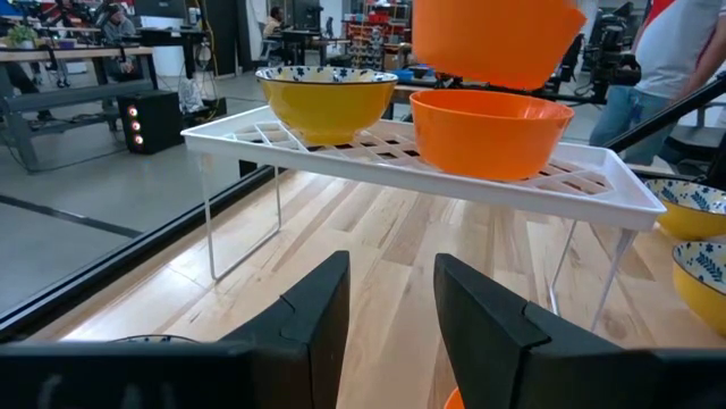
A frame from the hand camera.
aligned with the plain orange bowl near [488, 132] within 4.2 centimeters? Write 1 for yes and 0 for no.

0

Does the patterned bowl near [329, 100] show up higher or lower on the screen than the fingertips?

Higher

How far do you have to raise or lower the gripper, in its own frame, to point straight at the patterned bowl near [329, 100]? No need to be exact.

Up by 4 centimeters

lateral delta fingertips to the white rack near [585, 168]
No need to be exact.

Right by 17 centimeters

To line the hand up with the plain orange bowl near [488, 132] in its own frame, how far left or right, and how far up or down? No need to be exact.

Right by 7 centimeters; up by 2 centimeters

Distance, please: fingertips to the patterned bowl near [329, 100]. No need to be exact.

20 centimeters

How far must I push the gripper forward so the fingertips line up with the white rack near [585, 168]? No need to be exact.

20 centimeters

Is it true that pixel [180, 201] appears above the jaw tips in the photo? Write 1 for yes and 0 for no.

1

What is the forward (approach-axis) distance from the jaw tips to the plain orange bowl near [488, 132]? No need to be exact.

14 centimeters

